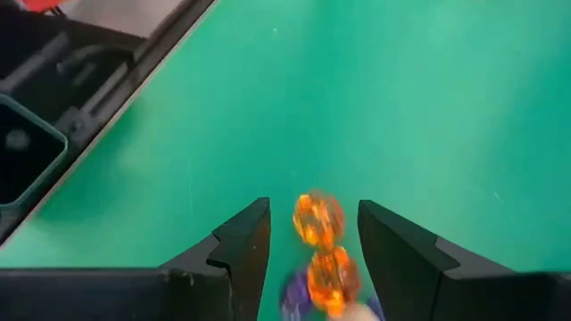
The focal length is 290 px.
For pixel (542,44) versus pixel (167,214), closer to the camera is pixel (167,214).
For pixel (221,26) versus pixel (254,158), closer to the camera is pixel (254,158).
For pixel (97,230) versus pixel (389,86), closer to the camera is pixel (97,230).
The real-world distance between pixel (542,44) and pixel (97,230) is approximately 11.4 inches.
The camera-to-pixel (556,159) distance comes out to 6.1 inches.
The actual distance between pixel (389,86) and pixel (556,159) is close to 3.8 inches.
